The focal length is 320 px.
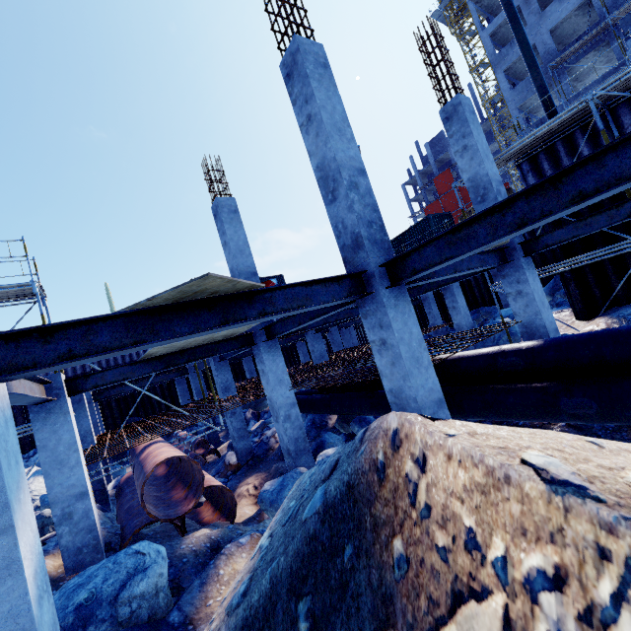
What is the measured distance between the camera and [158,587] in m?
4.38

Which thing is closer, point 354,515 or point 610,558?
point 610,558

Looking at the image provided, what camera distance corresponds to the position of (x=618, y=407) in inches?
174

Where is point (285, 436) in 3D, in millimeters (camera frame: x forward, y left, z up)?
(8805, 839, -3371)

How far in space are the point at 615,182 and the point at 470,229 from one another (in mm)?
1318

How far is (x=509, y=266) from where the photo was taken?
26.1ft

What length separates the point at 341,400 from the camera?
988cm

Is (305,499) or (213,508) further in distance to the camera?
(213,508)

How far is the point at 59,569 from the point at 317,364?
10.8 metres

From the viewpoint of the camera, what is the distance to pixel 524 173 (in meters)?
11.1

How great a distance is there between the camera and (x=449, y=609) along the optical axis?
817mm

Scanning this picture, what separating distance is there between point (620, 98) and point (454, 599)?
1339cm

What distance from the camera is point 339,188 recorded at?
5.14 m

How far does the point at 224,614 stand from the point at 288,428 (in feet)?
25.3

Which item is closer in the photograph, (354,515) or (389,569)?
(389,569)

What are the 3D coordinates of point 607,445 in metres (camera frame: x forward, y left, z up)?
(0.97, -0.90, -0.40)

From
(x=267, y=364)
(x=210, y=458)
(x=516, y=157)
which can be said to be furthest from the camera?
(x=210, y=458)

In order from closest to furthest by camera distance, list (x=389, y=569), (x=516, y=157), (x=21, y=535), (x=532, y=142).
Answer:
(x=389, y=569)
(x=21, y=535)
(x=532, y=142)
(x=516, y=157)

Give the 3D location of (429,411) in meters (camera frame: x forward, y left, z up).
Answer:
(4.81, -1.74, -1.47)

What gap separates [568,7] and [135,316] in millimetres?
41509

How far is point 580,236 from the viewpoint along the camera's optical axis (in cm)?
681

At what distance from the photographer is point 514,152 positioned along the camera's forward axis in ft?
34.2

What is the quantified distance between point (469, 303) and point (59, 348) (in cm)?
2318
